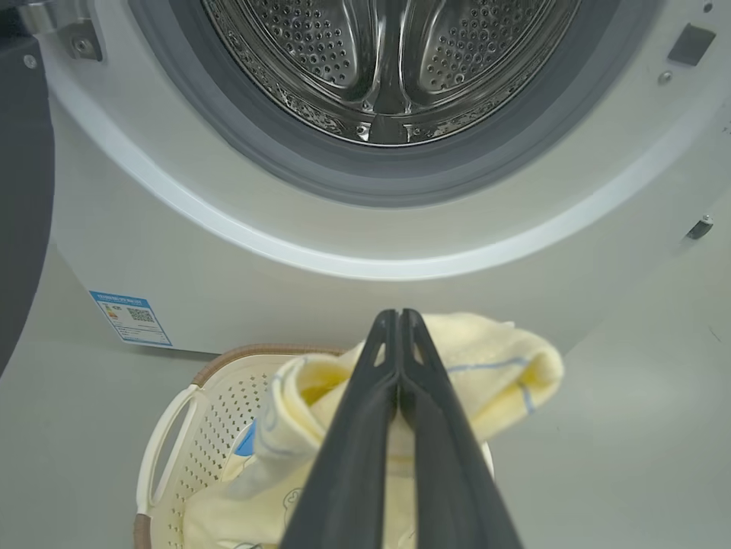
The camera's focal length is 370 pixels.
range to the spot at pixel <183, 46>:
25.5 centimetres
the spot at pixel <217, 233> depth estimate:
35.5 centimetres
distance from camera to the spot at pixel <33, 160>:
23.5 centimetres
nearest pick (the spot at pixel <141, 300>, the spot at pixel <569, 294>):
The spot at pixel <569, 294>
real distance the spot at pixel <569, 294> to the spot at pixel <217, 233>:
35.7 centimetres
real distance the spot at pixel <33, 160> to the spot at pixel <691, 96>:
43.2 centimetres
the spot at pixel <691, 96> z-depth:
23.2 centimetres
